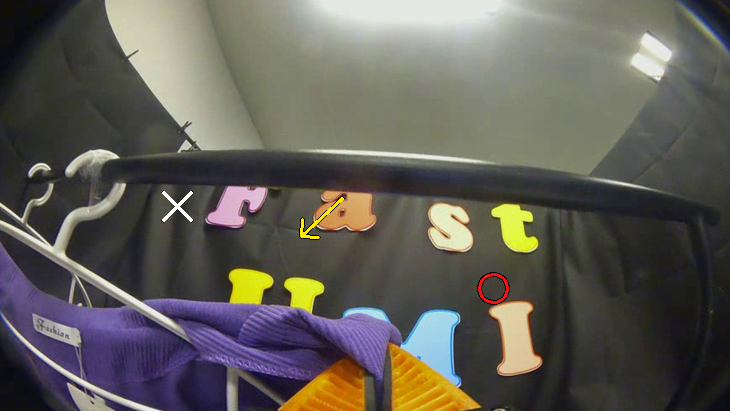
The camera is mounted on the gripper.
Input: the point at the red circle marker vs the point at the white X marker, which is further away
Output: point at the white X marker
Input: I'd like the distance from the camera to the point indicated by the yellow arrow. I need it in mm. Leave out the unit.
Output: 917
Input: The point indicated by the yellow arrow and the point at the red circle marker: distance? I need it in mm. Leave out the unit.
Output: 689
